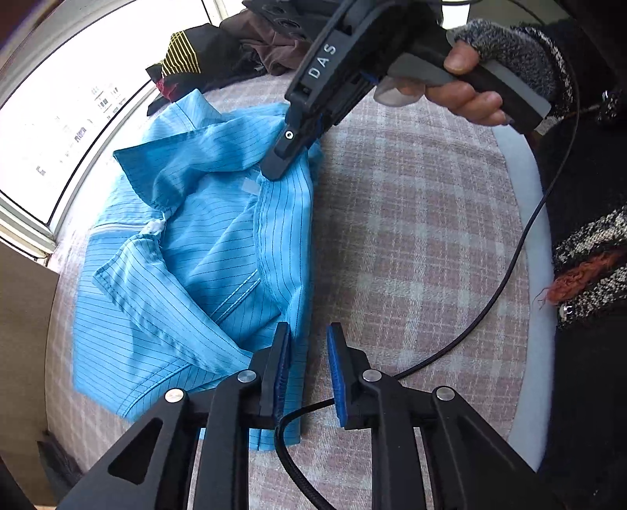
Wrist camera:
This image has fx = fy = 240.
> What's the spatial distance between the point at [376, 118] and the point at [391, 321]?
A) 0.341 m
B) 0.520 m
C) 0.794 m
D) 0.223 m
D
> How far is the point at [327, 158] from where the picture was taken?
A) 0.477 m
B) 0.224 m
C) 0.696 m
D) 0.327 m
B
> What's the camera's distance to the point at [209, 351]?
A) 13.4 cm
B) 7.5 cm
A
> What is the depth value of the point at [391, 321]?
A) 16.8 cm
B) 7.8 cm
A
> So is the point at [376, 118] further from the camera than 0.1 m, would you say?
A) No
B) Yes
B
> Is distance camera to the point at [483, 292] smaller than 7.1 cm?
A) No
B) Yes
A
